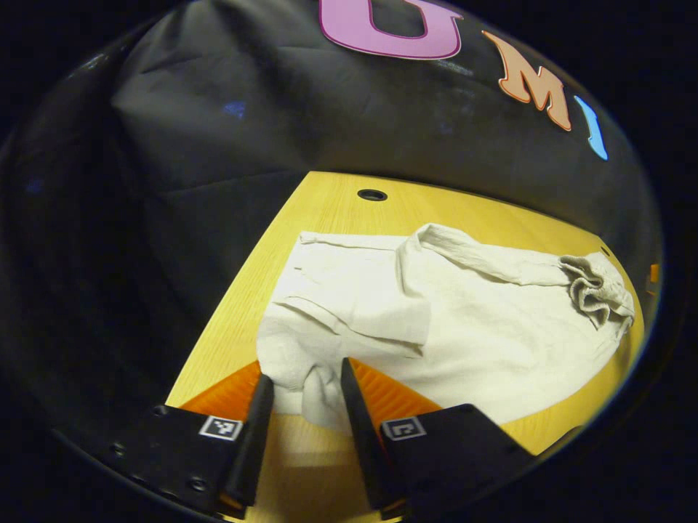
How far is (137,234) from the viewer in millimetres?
386

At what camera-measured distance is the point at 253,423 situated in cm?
6.1

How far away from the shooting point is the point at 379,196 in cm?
40.0

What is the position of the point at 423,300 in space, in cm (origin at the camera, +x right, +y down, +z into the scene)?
(5.7, 3.3, 16.9)

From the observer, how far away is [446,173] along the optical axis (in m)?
0.476

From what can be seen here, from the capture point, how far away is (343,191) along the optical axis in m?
0.408

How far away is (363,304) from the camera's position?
16.2cm

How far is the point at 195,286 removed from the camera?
1.942 ft

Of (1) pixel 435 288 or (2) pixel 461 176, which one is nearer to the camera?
(1) pixel 435 288

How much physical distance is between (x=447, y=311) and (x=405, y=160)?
422 mm

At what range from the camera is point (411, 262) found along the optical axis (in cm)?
19.6

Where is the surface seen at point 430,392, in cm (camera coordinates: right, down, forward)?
(5.1, 8.5, 11.0)

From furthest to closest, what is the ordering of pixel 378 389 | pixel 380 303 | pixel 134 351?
pixel 134 351, pixel 380 303, pixel 378 389

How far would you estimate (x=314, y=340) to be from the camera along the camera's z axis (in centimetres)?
13.5

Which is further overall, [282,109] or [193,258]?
[193,258]

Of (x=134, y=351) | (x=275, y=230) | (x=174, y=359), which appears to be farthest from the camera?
(x=174, y=359)

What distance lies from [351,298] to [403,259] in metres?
0.066

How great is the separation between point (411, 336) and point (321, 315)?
0.062m

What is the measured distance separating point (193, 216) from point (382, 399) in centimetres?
56.7

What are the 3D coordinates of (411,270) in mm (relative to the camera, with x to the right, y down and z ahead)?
(52, 8, 189)

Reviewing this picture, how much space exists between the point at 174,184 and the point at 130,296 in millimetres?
318

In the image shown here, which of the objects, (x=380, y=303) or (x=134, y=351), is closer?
(x=380, y=303)

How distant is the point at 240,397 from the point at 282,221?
0.817ft
